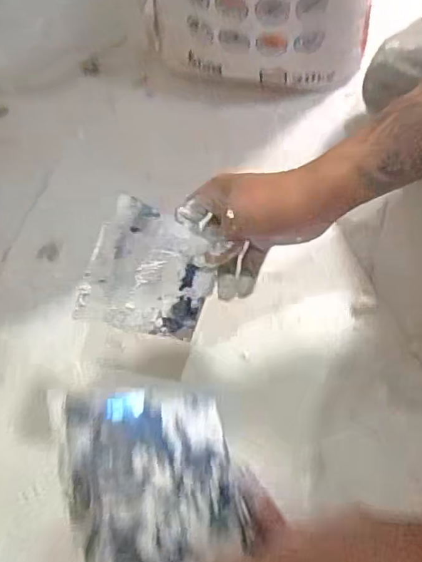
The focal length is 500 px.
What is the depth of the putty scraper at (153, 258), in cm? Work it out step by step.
Opposite edges: (171, 214), (127, 330)
Physical span ≈ 10.1 cm
Span in the image = √((171 - 127)² + (330 - 214)²) = 124 px
Depth = focal length × physical span / span in the image = 500 × 10.1 / 124 = 40.7 cm
